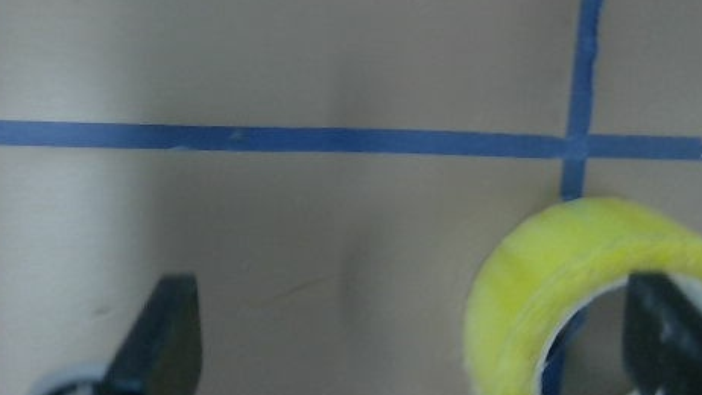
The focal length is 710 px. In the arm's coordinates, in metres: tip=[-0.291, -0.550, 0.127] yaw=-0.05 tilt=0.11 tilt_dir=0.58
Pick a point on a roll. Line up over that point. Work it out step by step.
Roll: at (570, 254)
Where the gripper would land: (365, 176)
Gap right in the image ≈ 0.071 m
Gap up in the image ≈ -0.023 m
Image right, in the arm's axes = (cos(yaw), sin(yaw)) = (cos(-0.05), sin(-0.05)) = (0.999, -0.050)
Image up, in the arm's axes = (-sin(yaw), cos(yaw)) = (0.050, 0.999)
Move = gap right × image right + gap up × image up = 0.071 × (0.999, -0.050) + (-0.023) × (0.050, 0.999) = (0.070, -0.027) m
Goal = tip + move = (-0.291, -0.550) + (0.070, -0.027) = (-0.221, -0.577) m
Distance to move = √(0.070² + (-0.027)²) = 0.075 m
Lined up before the move (within 0.02 m)? 0.075 ≥ 0.02, so no
